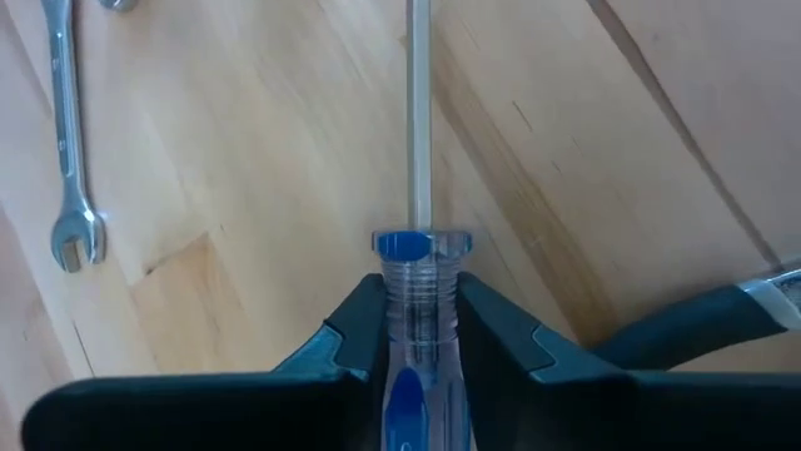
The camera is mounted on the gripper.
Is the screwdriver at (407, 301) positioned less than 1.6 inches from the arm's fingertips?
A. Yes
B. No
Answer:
A
